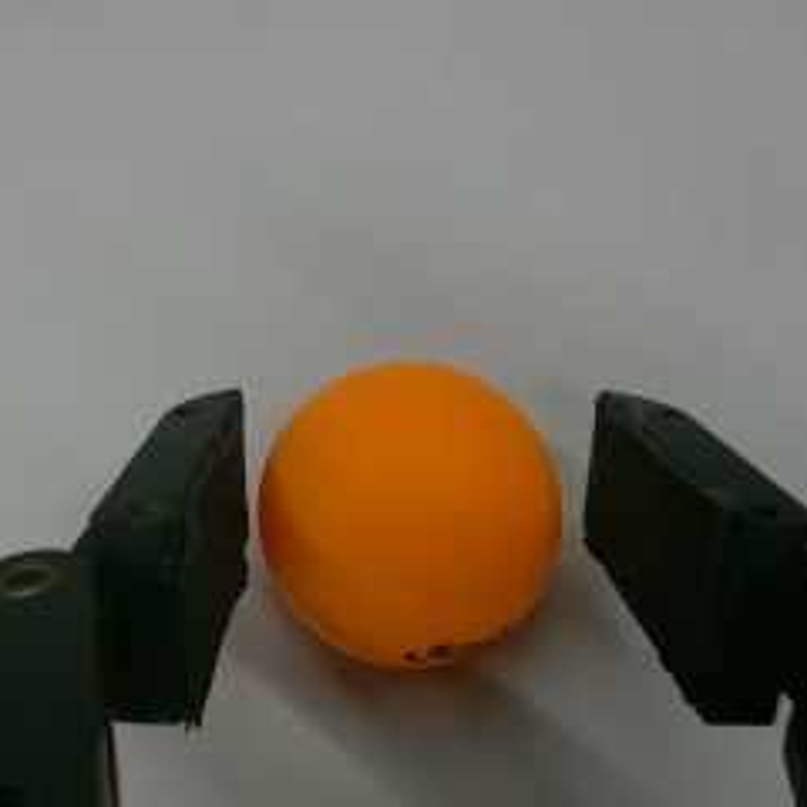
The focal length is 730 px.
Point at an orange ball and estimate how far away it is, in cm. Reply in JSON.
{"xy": [411, 512], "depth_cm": 7.8}
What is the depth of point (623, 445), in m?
0.085
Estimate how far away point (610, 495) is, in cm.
8.8
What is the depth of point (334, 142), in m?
0.152
